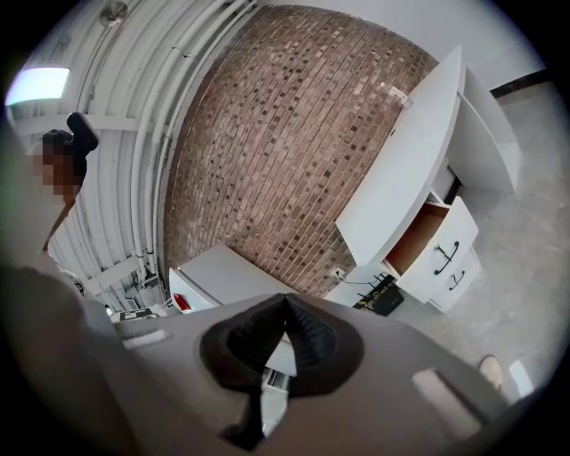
* **pixel 392,204 camera range (centimetres):** 39.2
* **pixel 193,253 observed depth (centimetres):** 152.2
* **real distance pixel 323,274 to pixel 392,204 (centimetres):** 93.1
* **pixel 266,277 distance from lens (centimetres):** 116.9
* **pixel 396,301 distance to camera (centimetres):** 77.1
* **pixel 323,274 vs pixel 159,240 nearer:** pixel 323,274
* **camera range to pixel 315,223 (centimetres):** 105.1
